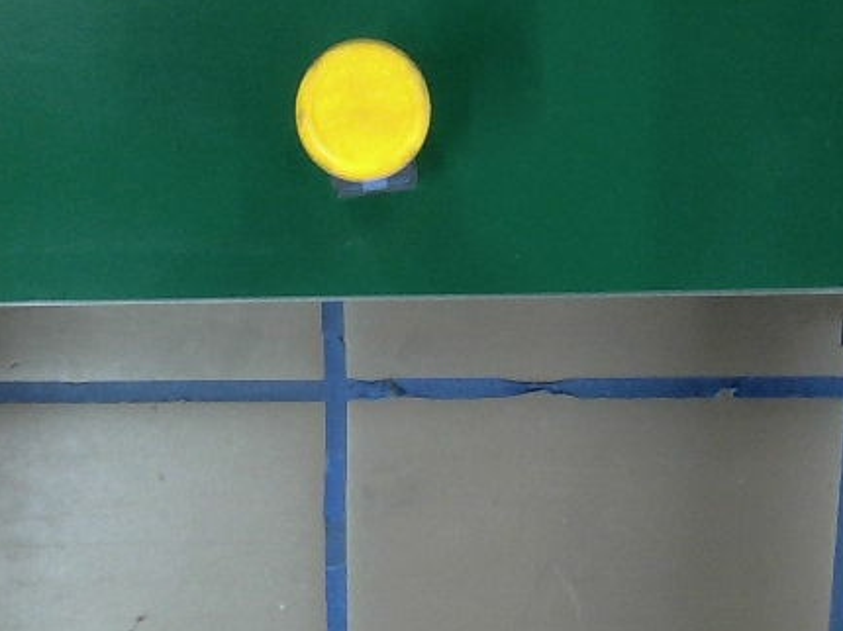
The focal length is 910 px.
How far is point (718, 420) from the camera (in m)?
0.419
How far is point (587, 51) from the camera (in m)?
0.329
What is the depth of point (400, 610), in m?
0.433
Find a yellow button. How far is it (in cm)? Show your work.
Position in the image: (361, 104)
Opposite edges: (295, 117), (432, 117)
Span in the image = 432 − 295 = 137 px
Real span ≈ 4.5 cm
Depth = focal length × real span ÷ span in the image = 910 × 4.5 ÷ 137 = 29.9 cm
